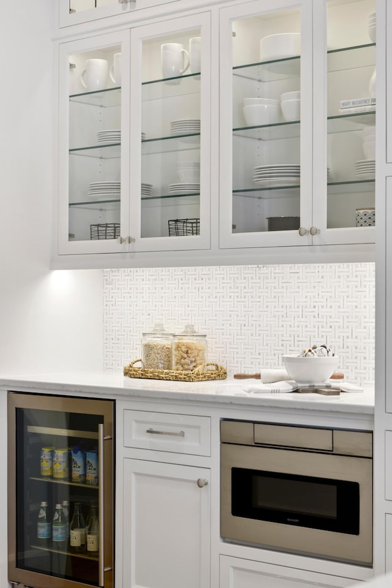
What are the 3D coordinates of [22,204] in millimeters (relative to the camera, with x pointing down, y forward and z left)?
(-385, 3100, 750)

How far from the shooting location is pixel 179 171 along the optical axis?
292cm

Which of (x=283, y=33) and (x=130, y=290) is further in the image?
(x=130, y=290)

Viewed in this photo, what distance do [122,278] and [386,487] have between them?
5.66 ft

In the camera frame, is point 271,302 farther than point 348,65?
Yes

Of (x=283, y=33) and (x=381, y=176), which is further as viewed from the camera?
(x=283, y=33)

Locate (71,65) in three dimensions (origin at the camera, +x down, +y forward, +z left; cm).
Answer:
(-103, 323, 56)

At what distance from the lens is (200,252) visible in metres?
2.82

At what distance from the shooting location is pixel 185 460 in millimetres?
2537

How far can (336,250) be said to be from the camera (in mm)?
2521

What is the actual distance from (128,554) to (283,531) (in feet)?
2.16

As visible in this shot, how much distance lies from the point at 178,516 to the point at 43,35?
2142 millimetres

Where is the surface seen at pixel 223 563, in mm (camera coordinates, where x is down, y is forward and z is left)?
(917, 2439, -95)

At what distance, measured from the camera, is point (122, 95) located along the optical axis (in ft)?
9.98

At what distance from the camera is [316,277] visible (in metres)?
2.91

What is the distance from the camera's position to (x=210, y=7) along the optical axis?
9.25 ft

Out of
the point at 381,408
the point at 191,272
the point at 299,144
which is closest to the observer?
the point at 381,408

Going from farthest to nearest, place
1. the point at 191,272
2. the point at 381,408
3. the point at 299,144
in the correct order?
the point at 191,272, the point at 299,144, the point at 381,408

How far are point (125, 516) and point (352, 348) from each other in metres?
1.08

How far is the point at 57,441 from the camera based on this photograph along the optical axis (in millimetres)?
2943

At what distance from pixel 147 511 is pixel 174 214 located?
3.82 feet

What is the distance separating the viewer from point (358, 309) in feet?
9.23

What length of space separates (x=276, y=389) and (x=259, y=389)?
0.20 feet
